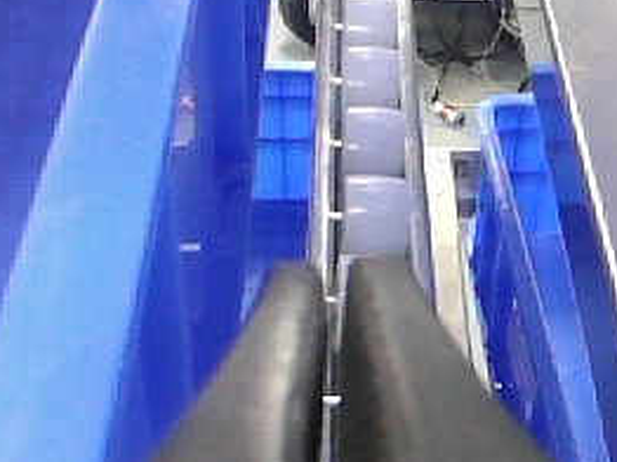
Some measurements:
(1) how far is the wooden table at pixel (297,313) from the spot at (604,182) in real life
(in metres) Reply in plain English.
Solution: I can't find the wooden table in this picture.
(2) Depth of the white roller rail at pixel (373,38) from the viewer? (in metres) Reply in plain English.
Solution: Roughly 0.469 m.
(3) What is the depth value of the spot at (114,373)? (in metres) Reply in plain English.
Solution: 0.119 m, roughly.
